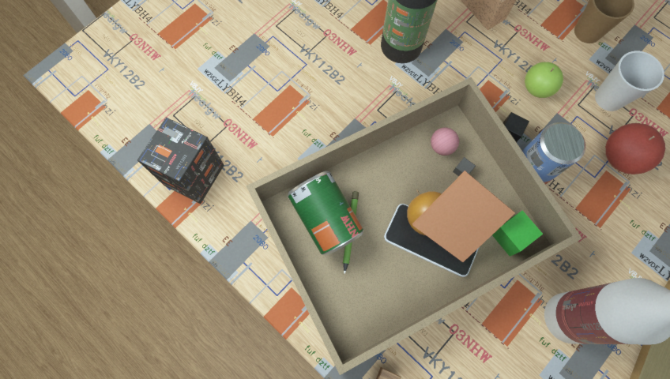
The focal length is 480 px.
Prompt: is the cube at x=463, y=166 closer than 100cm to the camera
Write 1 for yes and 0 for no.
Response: 1

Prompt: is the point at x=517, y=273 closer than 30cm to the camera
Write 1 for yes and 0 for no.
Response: 0

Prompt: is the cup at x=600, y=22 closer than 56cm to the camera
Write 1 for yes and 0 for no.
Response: 0

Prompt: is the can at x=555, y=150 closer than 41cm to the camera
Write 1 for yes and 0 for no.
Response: 0

